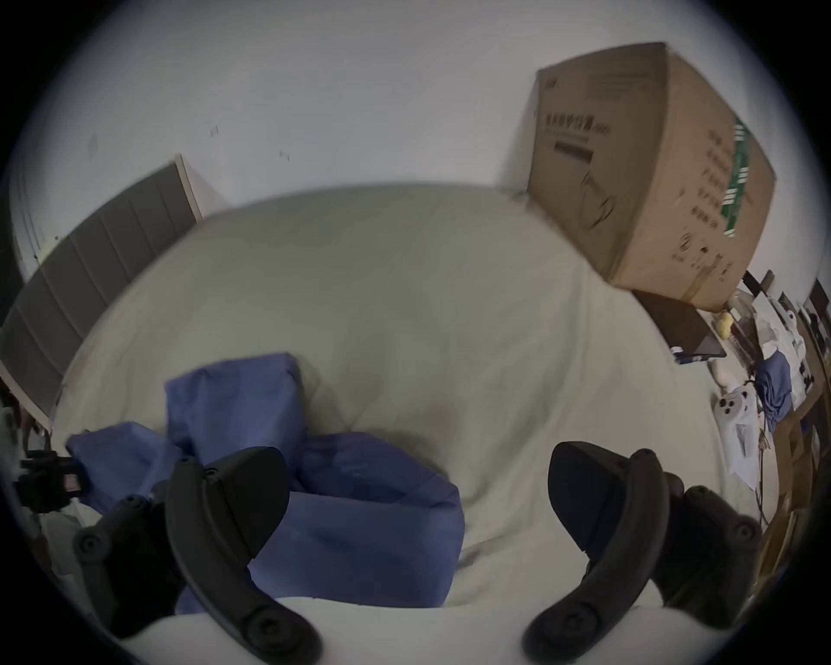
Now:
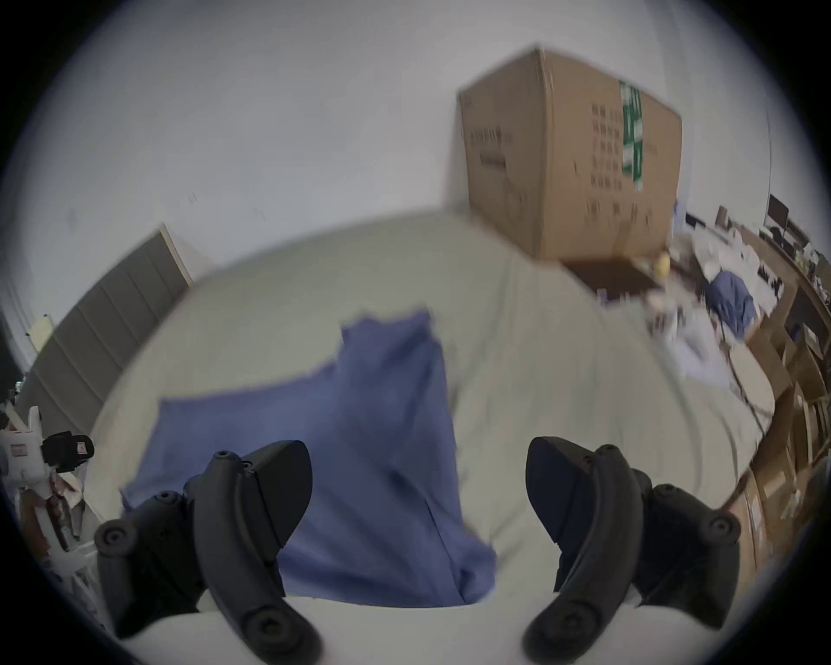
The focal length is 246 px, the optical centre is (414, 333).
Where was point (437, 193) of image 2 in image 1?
[495, 171]
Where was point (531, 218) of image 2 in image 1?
[616, 230]
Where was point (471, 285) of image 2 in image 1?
[532, 296]
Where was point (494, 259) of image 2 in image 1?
[560, 267]
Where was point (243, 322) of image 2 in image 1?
[231, 279]
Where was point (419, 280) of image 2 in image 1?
[465, 272]
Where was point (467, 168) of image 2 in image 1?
[534, 151]
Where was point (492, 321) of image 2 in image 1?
[558, 361]
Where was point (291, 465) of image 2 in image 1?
on the gripper
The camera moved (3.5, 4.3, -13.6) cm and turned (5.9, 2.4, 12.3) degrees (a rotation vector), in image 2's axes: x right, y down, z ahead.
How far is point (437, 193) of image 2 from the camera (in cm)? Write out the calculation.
In image 1: (495, 171)
Lens distortion: too large to triangulate
Depth ≈ 94.5 cm
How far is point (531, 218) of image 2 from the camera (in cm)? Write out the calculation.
In image 1: (616, 230)
Lens distortion: too large to triangulate
Depth ≈ 50.1 cm
